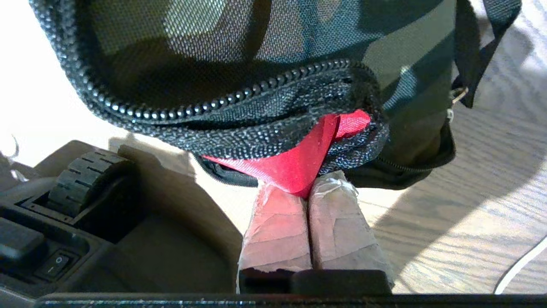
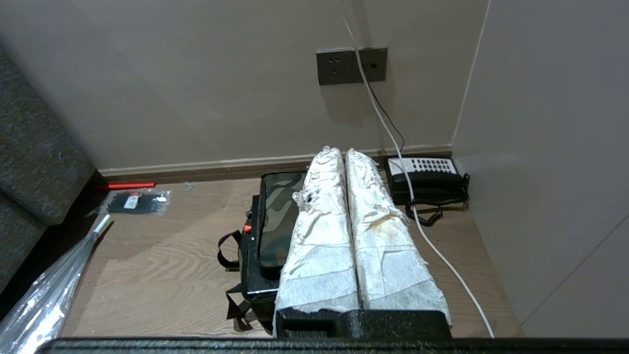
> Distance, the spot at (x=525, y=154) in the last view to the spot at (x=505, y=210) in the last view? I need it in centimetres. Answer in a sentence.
The distance separating the spot at (x=525, y=154) in the last view and the spot at (x=505, y=210) in the last view is roughly 15.1 cm.
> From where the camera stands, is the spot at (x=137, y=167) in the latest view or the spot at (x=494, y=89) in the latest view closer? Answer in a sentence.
Of the spot at (x=137, y=167) in the latest view and the spot at (x=494, y=89) in the latest view, the lower depth value goes to the spot at (x=494, y=89) in the latest view.
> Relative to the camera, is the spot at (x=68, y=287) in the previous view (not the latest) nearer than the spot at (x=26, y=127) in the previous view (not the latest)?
yes
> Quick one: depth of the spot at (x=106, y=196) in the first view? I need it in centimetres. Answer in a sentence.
Relative to the camera, the spot at (x=106, y=196) in the first view sits at a depth of 42.1 cm.
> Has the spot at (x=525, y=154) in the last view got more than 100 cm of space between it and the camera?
no
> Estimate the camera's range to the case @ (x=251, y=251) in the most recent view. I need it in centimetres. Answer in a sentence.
Relative to the camera, the case @ (x=251, y=251) in the most recent view sits at a depth of 70.0 cm.
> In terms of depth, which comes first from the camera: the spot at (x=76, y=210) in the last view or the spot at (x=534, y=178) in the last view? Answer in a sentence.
Between the spot at (x=76, y=210) in the last view and the spot at (x=534, y=178) in the last view, the one closer to the camera is the spot at (x=534, y=178) in the last view.
